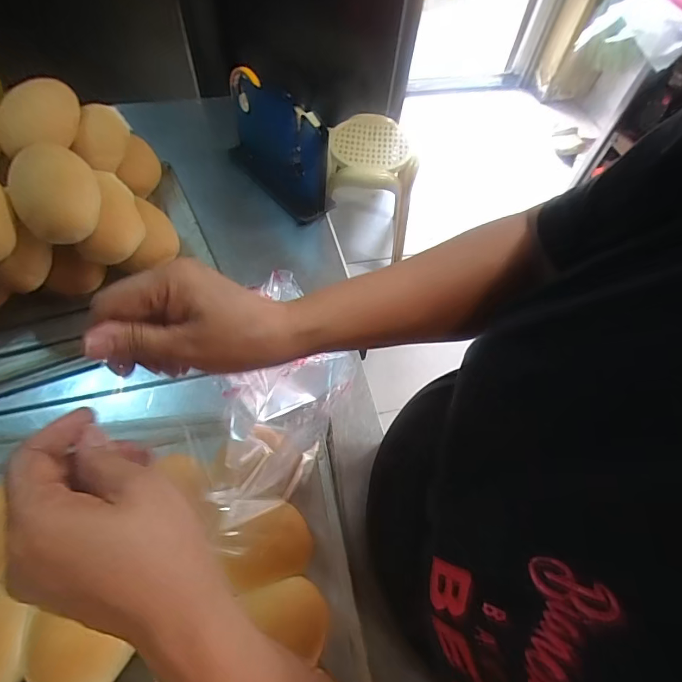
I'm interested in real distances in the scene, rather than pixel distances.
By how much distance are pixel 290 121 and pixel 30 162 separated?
30.8cm

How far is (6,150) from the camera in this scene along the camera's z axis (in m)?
0.505

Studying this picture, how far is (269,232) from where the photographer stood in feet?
2.154

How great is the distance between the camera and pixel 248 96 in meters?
0.626

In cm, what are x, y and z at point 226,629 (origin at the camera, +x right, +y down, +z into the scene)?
(-5.0, 12.6, 18.4)

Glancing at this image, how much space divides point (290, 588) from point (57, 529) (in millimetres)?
258

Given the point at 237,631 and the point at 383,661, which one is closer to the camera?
the point at 237,631

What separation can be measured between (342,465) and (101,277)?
388 mm

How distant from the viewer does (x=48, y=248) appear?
0.481 meters

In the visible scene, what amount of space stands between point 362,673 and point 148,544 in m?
0.292

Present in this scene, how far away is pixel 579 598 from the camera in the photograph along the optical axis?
0.496ft

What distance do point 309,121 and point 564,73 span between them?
1.984m

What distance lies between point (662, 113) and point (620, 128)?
142 millimetres

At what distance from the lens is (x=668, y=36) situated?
42.05 inches

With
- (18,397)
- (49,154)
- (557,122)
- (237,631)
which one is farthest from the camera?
(557,122)

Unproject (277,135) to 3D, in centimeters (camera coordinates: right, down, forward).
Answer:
(-9.2, -29.6, 60.7)

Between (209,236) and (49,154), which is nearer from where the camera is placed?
(49,154)

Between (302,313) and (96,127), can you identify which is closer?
(302,313)

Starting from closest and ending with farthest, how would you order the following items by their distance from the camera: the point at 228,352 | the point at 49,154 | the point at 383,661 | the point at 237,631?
the point at 237,631
the point at 228,352
the point at 383,661
the point at 49,154

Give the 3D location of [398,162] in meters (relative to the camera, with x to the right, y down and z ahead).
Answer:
(0.165, -0.514, 1.215)

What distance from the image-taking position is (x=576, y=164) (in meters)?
1.746

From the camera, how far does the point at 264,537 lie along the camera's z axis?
1.222 feet

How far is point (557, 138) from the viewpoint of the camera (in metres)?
1.728
